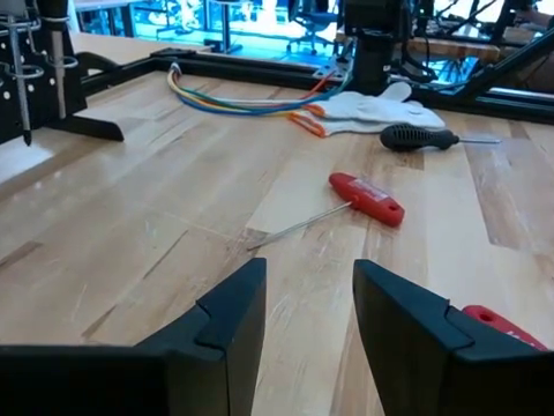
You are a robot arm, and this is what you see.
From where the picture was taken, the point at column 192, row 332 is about 6.4 centimetres away.
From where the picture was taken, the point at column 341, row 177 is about 33.4 centimetres away.
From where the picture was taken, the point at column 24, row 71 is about 31.2 centimetres away.
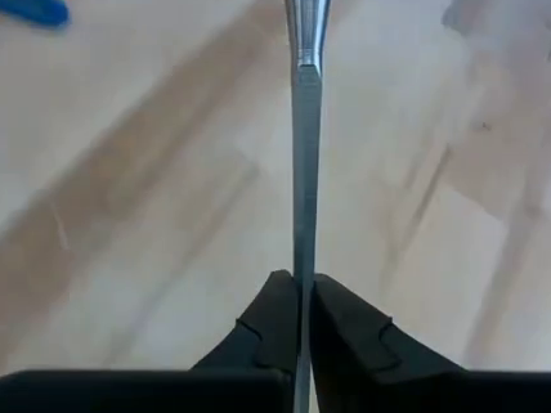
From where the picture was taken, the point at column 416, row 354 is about 6.4 centimetres away.
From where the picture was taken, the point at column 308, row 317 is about 8.7 centimetres away.
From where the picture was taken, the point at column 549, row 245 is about 22.2 centimetres away.
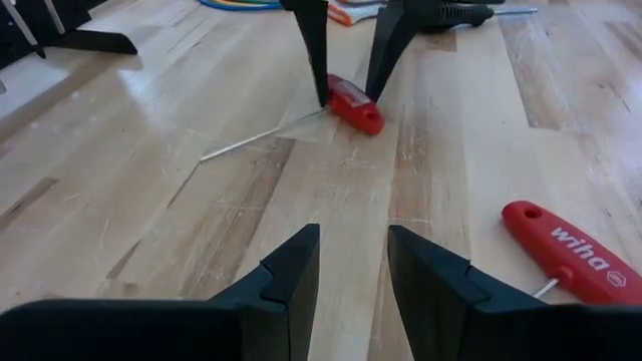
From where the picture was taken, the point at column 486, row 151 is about 21.6 centimetres away.
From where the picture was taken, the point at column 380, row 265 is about 16.3 centimetres away.
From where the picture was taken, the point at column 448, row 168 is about 20.6 centimetres away.
